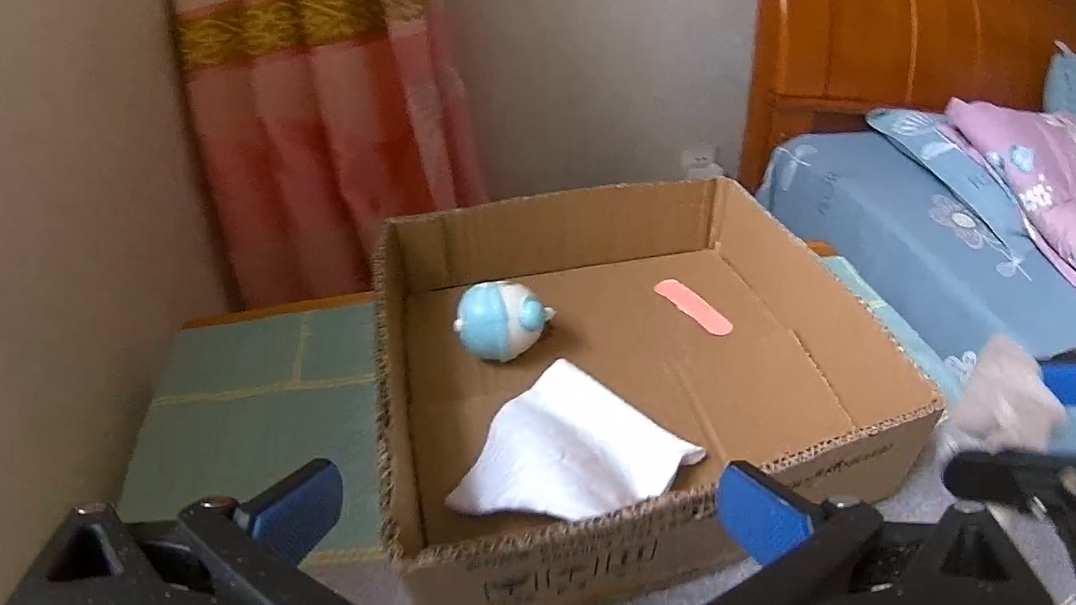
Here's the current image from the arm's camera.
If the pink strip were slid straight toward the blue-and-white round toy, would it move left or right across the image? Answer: left
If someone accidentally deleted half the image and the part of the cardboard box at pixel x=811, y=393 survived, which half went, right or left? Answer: left
